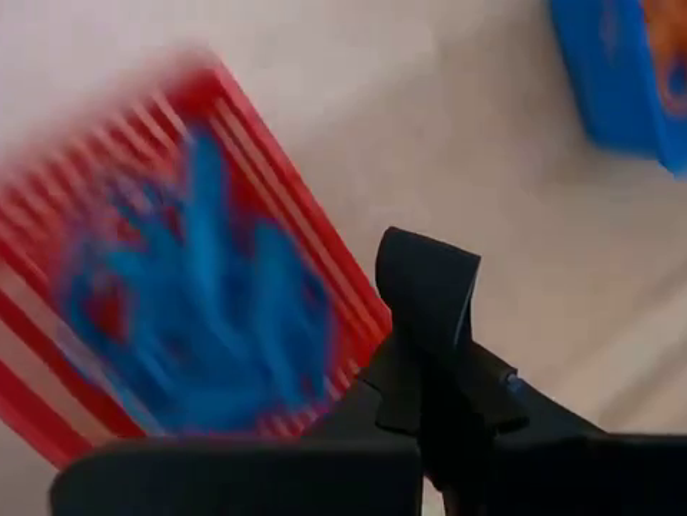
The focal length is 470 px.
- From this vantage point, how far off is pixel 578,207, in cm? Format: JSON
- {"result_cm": 25.2}
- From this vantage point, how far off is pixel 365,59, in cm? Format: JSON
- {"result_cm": 20.7}
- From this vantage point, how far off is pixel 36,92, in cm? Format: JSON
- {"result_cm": 17.7}
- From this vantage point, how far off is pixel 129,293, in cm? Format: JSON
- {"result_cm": 17.3}
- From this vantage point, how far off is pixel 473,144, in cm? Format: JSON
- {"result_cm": 22.8}
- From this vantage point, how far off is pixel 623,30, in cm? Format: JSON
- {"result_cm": 18.6}
